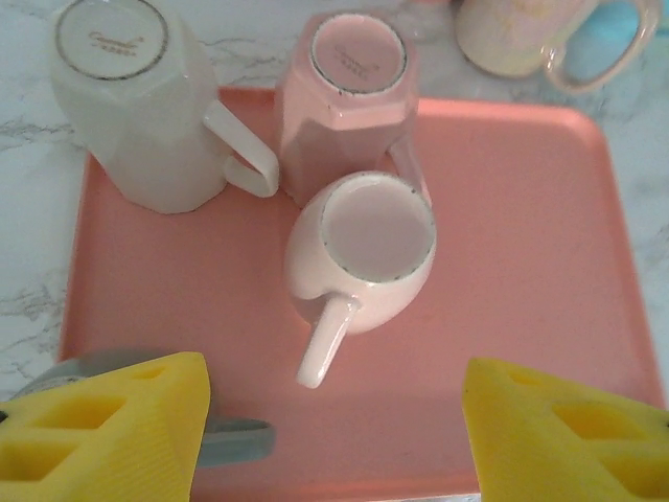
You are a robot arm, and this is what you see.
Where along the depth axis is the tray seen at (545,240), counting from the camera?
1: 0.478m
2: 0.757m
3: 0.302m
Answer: 3
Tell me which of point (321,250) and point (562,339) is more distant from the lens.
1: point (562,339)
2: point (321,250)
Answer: 1
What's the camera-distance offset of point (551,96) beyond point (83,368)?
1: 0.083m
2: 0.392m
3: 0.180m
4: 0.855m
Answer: 3
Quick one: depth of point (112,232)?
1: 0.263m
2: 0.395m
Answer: 1
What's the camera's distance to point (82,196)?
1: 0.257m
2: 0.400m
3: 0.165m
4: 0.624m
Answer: 1
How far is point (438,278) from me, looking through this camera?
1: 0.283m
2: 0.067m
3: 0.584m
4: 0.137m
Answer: 1
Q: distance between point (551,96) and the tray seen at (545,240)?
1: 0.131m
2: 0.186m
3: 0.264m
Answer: 1
